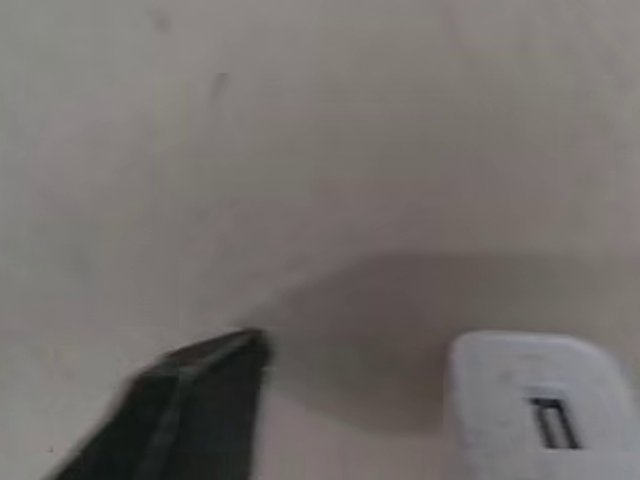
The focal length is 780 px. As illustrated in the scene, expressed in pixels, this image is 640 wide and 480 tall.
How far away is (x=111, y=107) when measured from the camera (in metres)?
0.10

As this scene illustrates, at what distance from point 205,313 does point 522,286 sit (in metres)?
0.04

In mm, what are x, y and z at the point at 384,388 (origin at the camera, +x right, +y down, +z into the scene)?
(9, 22, 111)

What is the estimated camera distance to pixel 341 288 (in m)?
0.11

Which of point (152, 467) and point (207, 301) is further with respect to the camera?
point (207, 301)

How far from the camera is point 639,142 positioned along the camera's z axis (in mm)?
99

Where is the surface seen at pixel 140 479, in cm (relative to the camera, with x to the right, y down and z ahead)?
(-1.5, 2.0, 6.7)

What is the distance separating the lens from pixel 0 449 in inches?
4.71

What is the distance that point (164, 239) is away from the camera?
0.10 m

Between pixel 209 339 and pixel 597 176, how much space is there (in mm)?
57

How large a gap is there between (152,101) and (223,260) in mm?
22

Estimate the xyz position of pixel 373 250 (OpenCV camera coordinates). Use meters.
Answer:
(0.007, 0.002, 0.105)

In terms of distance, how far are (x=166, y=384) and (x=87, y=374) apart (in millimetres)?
39

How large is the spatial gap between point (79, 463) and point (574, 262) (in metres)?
0.07

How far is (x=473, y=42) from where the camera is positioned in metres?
0.10

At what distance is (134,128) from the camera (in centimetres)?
10.0

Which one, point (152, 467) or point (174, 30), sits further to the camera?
point (174, 30)

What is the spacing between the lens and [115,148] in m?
0.10

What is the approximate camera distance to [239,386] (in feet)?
0.30

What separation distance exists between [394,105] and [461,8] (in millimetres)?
14
